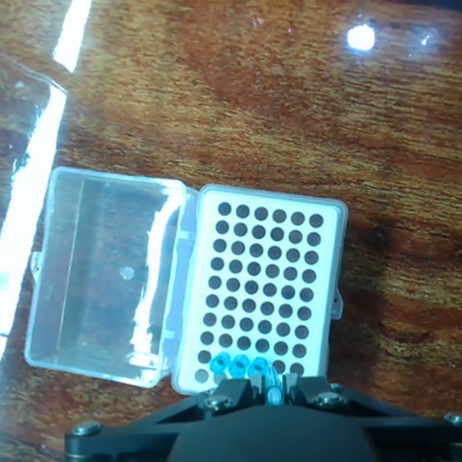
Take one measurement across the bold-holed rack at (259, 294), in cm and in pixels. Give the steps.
True size ≈ 20.1 cm
Edges: (33, 269), (341, 305)
Apparent size = √((341 - 33)² + (305 - 269)²) = 310 px
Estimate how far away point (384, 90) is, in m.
0.384
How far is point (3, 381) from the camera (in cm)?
38.6
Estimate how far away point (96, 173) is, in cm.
38.6
